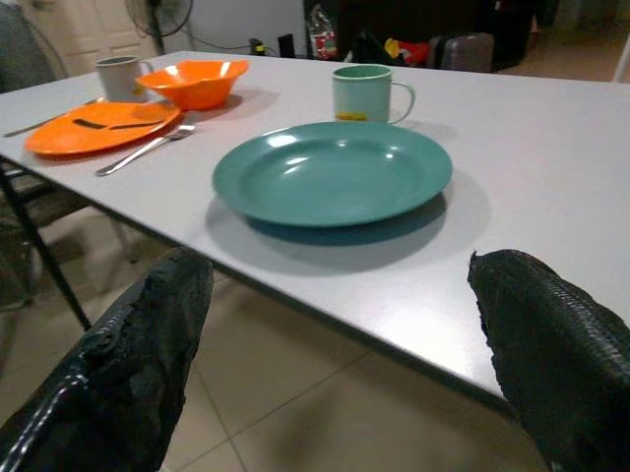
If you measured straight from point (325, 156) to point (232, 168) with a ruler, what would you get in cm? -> approximately 10.1 centimeters
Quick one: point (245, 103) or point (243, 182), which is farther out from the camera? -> point (245, 103)
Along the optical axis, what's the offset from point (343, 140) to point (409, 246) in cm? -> approximately -13.2 centimeters
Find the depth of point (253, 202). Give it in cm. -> approximately 36.5 centimeters
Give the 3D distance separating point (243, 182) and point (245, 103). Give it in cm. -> approximately 31.8 centimeters
